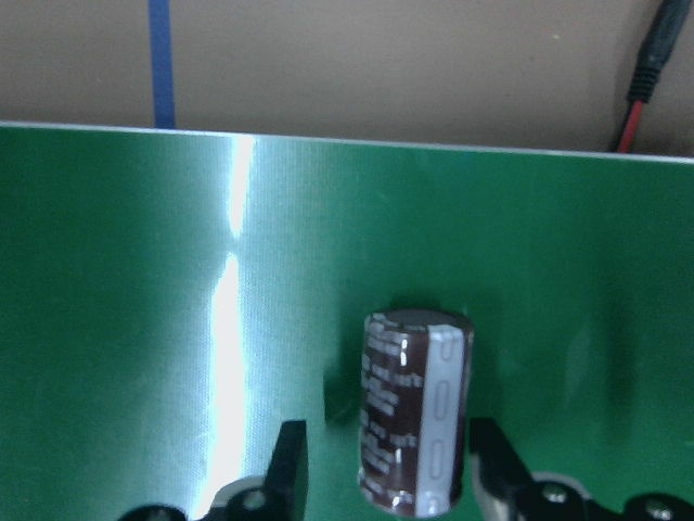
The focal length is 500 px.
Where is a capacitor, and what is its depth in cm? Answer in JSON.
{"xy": [418, 350], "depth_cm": 13.3}
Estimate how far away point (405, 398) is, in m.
0.135
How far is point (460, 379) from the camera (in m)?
0.137
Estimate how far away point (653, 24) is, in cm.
18.8
